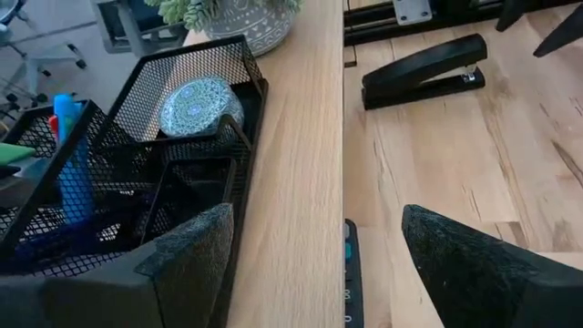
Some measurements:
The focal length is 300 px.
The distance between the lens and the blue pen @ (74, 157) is 15 cm.
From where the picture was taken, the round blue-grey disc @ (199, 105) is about 22 cm away.
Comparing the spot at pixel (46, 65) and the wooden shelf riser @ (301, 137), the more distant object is the spot at pixel (46, 65).
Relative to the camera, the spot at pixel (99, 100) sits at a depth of 202 cm.
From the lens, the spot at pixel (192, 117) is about 22 cm away.
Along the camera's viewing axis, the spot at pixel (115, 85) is 207 cm out.
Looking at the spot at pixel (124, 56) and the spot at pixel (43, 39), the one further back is the spot at pixel (43, 39).
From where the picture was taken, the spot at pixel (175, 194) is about 21 cm away.
